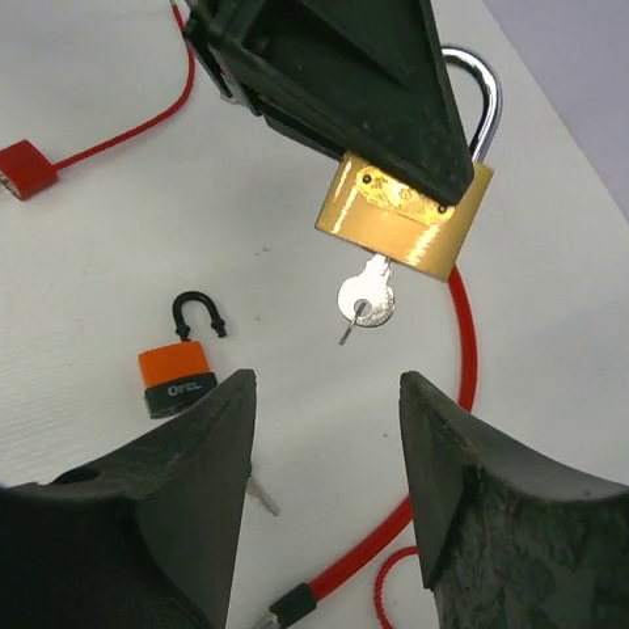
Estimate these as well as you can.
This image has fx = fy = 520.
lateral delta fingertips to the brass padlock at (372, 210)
Right 1.4cm
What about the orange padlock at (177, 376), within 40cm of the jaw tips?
Yes
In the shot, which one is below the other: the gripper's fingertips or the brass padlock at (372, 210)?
The gripper's fingertips
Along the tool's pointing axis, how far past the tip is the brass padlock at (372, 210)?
About 4.7cm
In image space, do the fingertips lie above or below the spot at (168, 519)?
Above
